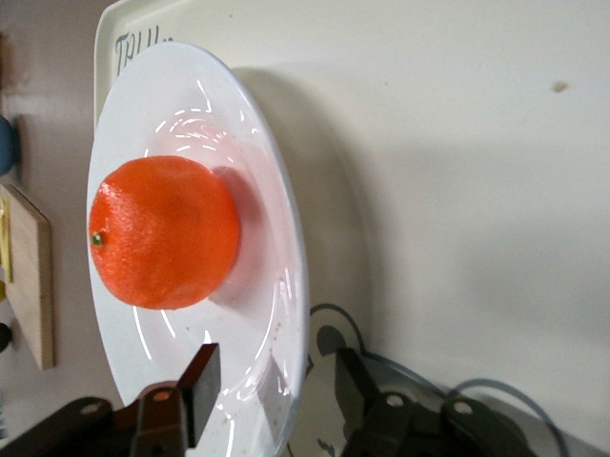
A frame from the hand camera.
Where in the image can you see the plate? (181, 105)
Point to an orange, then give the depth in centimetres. (163, 233), 15 cm
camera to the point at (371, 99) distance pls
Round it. 12 cm from the camera.
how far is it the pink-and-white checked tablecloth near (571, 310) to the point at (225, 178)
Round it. I don't see any pink-and-white checked tablecloth in this image.
